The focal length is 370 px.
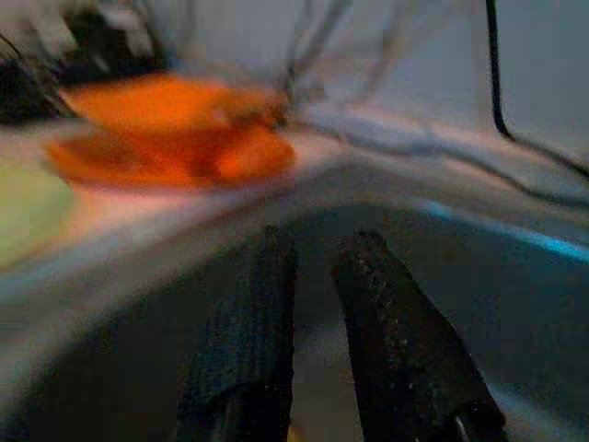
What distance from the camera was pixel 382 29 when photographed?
0.379 metres

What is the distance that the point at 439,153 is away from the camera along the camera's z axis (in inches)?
15.17

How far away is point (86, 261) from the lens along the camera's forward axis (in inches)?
8.79

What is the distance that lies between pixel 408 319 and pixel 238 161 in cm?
29.6

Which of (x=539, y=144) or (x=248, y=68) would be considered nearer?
(x=539, y=144)

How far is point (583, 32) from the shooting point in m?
0.287

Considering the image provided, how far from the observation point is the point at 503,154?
0.346m

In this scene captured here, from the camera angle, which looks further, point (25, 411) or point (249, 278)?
point (25, 411)

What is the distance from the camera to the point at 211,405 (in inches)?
2.23

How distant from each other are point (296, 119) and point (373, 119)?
104 millimetres

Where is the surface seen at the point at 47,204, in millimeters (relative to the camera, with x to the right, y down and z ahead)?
(-167, -9, 253)

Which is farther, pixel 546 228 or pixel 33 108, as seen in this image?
pixel 33 108

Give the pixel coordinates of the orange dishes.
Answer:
(176, 138)

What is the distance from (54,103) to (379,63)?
1.361 feet

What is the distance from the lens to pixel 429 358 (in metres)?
0.059

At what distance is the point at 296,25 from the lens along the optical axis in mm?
433

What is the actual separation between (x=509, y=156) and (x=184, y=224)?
0.972 ft

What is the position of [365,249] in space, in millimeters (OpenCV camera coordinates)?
(18, 8, 88)
